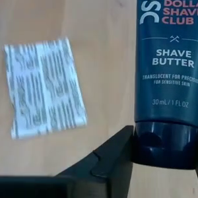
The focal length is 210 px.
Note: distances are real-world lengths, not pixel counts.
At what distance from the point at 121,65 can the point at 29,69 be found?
0.275ft

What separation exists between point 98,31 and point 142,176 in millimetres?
154

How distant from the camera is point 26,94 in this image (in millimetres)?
192

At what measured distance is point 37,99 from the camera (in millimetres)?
190

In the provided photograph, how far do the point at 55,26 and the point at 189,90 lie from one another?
0.181m

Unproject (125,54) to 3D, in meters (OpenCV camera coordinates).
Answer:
(0.028, -0.046, 0.220)

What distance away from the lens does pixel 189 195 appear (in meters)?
0.157

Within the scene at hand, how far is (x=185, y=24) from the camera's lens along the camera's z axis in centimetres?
9.2

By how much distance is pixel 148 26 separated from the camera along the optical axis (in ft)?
0.320

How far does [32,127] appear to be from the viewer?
0.587 ft

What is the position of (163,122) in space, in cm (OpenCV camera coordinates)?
(2.7, 1.0, 8.7)

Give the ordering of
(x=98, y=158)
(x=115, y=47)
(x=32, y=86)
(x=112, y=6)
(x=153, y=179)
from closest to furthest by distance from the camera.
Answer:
(x=98, y=158)
(x=153, y=179)
(x=32, y=86)
(x=115, y=47)
(x=112, y=6)

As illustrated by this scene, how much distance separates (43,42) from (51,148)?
105mm

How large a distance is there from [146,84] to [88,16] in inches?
6.86

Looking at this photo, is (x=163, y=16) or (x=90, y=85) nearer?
(x=163, y=16)

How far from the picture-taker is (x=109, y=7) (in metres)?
0.253

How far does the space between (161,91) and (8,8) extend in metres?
0.211

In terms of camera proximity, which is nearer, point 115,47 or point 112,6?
point 115,47

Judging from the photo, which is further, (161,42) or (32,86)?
(32,86)

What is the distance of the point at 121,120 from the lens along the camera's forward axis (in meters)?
0.185

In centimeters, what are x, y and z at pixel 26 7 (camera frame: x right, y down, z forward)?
(-7.5, -9.6, 24.2)

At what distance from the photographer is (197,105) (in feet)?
0.287

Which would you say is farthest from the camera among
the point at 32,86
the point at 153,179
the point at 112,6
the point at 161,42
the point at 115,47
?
the point at 112,6
